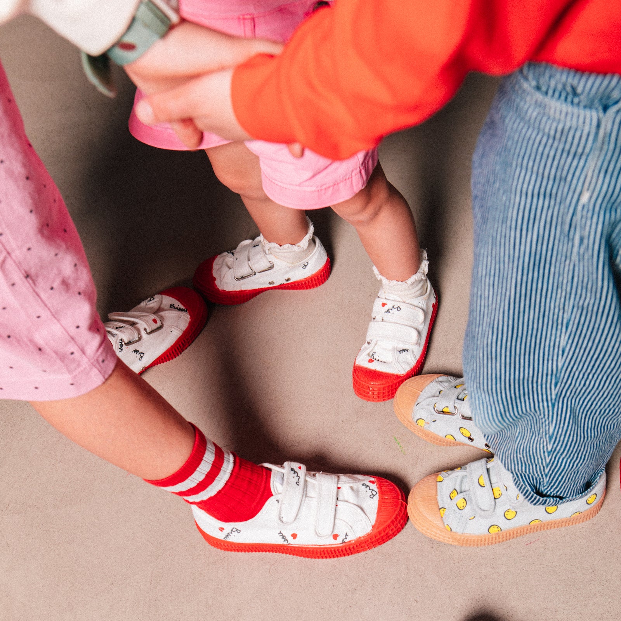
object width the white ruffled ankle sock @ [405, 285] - 5 centimeters
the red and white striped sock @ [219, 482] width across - 6 centimeters
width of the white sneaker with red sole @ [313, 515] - 8 centimeters
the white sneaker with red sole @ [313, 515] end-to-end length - 19 centimeters
